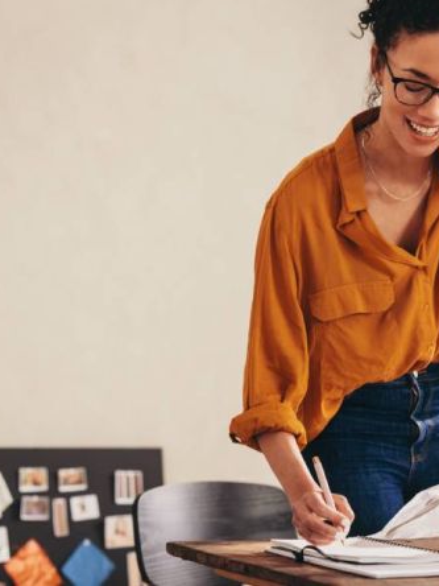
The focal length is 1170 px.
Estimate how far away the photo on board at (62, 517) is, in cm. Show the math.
Edges: (58, 497), (61, 537)
Actual size ≈ 12.1 cm
Size in pixels = sqrt((61 - 58)^2 + (537 - 497)^2) = 40 px
Distance = focal length * actual size / size in pixels = 1170 * 12.1 / 40 = 353.9 cm
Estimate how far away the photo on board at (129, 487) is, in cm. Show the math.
Edges: (128, 469), (128, 505)
Actual size ≈ 11.2 cm
Size in pixels = 505 - 469 = 36 px
Distance = focal length * actual size / size in pixels = 1170 * 11.2 / 36 = 364.0 cm
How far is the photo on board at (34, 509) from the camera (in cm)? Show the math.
Edges: (19, 508), (49, 508)
Actual size ≈ 9.1 cm
Size in pixels = 49 - 19 = 30 px
Distance = focal length * actual size / size in pixels = 1170 * 9.1 / 30 = 354.9 cm
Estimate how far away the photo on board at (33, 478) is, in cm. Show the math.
Edges: (17, 480), (48, 480)
Actual size ≈ 9.2 cm
Size in pixels = 48 - 17 = 31 px
Distance = focal length * actual size / size in pixels = 1170 * 9.2 / 31 = 347.2 cm
